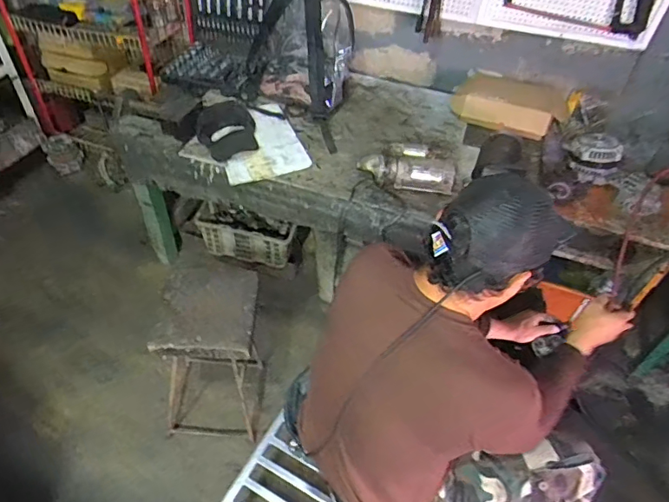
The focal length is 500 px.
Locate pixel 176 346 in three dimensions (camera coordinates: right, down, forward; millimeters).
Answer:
(-371, 225, 1149)

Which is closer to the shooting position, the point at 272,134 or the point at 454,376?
the point at 454,376

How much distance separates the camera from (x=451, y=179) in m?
1.487

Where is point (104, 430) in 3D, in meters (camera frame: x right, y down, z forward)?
(-0.715, 0.557, 1.507)

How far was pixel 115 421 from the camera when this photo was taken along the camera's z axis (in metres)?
1.533

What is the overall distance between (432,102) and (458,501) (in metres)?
1.412

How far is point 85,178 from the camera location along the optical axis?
234.7 centimetres

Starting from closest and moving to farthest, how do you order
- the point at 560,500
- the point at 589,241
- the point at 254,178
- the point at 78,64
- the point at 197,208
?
the point at 560,500 → the point at 254,178 → the point at 589,241 → the point at 197,208 → the point at 78,64

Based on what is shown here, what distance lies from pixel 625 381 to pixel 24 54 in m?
2.766

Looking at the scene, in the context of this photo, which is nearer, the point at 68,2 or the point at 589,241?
the point at 589,241

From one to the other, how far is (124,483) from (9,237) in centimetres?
123.2

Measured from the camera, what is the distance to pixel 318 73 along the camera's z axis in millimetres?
1663

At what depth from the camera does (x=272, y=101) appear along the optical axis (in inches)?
70.29

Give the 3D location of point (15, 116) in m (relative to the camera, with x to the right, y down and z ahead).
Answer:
(-1.499, -0.630, 2.248)

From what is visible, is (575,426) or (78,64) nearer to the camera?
(575,426)

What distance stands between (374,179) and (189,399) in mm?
916

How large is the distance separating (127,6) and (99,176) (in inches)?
32.23

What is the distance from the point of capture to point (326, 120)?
1.758 metres

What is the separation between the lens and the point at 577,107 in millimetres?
1851

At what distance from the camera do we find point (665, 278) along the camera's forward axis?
156.6 centimetres

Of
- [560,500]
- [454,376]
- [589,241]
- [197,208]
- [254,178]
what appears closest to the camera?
[454,376]

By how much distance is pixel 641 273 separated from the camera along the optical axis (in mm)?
1682

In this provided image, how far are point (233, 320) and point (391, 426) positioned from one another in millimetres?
498
